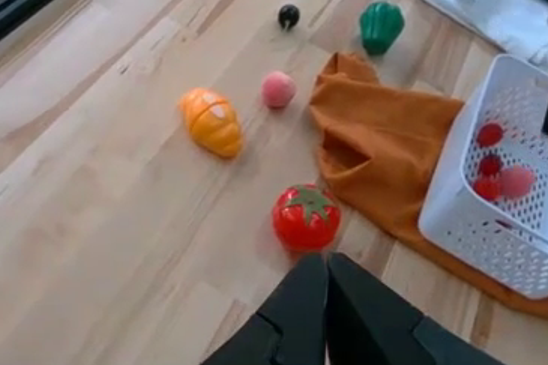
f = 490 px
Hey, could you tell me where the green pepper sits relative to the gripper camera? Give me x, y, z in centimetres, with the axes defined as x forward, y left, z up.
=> (52.8, -10.0, 18.7)
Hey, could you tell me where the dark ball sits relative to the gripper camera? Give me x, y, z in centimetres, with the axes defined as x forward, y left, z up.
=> (52.8, -0.2, 19.8)
